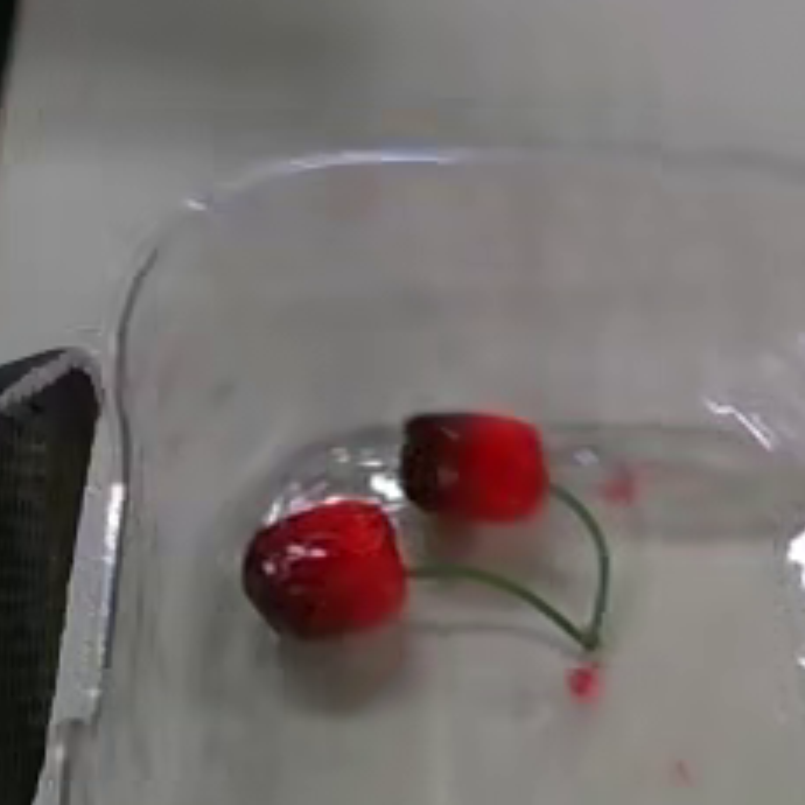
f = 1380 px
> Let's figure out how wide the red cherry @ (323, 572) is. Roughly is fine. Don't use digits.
Three centimetres.
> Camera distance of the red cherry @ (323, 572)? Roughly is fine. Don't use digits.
Twenty-seven centimetres.
